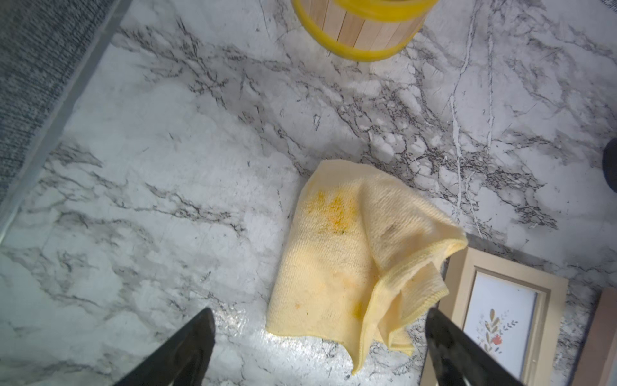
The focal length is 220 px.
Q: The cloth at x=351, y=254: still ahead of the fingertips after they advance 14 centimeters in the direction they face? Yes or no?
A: no
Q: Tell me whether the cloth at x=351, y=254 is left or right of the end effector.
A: right
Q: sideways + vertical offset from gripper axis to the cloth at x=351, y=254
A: right by 3.3 centimeters and down by 3.8 centimeters
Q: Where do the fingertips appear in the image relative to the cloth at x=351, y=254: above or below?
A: below
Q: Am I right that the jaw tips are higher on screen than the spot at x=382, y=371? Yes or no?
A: yes
